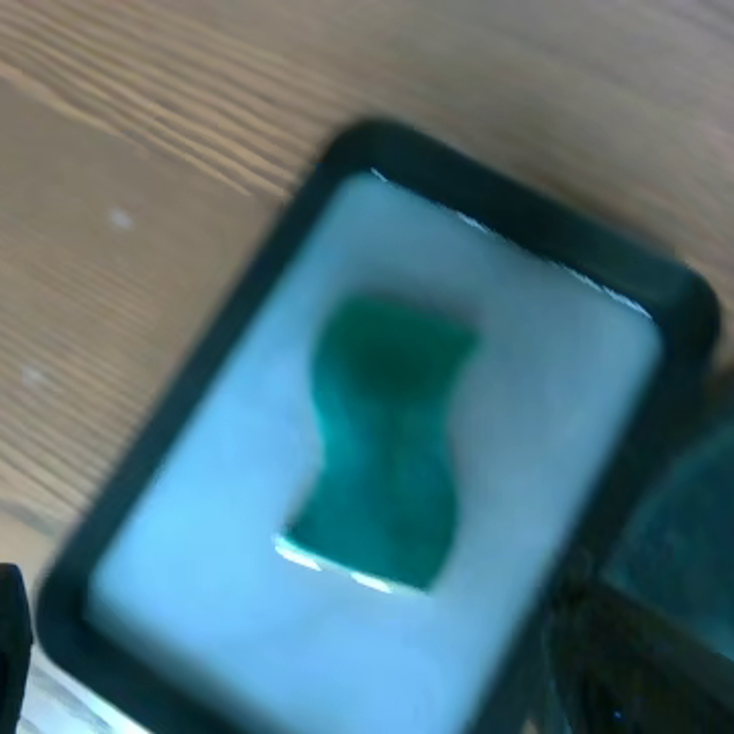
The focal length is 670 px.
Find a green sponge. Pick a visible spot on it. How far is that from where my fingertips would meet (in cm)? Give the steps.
Where the fingertips would meet: pixel (283, 602), depth ≈ 9.5 cm
Green sponge: pixel (372, 527), depth ≈ 26.6 cm
Forward = object depth − fingertip depth = 26.6 − 9.5 = 17.1 cm
Right of the fingertips ≈ 3.4 cm
Down from the fingertips ≈ 3.0 cm
Total distance = √(forward² + right² + down²) = √(17.1² + 3.4² + 3.0²) = 17.7 cm
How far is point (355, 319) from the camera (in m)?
0.284
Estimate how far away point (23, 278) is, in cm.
33.3
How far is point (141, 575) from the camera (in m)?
0.292
